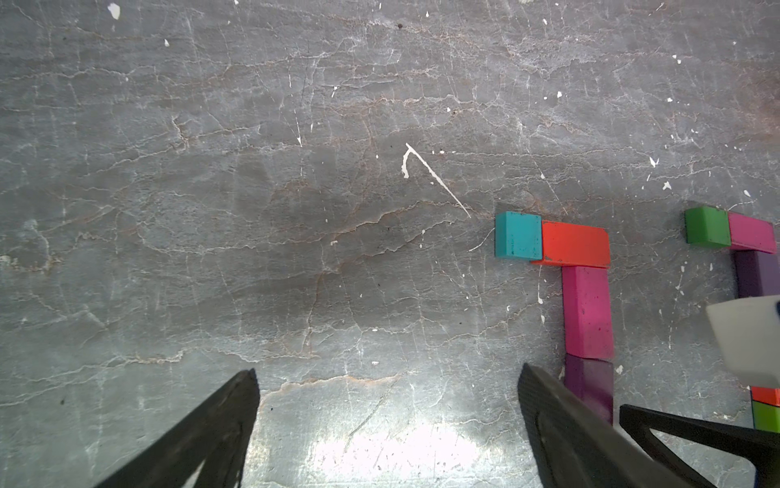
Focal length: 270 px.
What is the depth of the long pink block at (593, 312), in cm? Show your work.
True span ~ 3.3 cm
Opposite edges: (564, 314), (610, 311)
Span in pixels = sqrt((610 - 564)**2 + (314 - 311)**2) = 46 px
Distance from the camera = focal length * true span / span in pixels = 270 * 3.3 / 46 = 19.4 cm
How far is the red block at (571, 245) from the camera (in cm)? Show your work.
True span ~ 3.0 cm
Opposite edges: (570, 265), (574, 224)
Span in pixels = sqrt((574 - 570)**2 + (265 - 224)**2) = 41 px
Distance from the camera = focal length * true span / span in pixels = 270 * 3.0 / 41 = 19.8 cm
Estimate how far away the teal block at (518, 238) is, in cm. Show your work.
True span ~ 3.1 cm
Opposite edges: (518, 212), (518, 258)
Span in pixels = 258 - 212 = 46 px
Distance from the camera = focal length * true span / span in pixels = 270 * 3.1 / 46 = 18.2 cm
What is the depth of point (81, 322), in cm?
14.5
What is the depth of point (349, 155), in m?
0.19
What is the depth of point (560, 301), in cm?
21.1
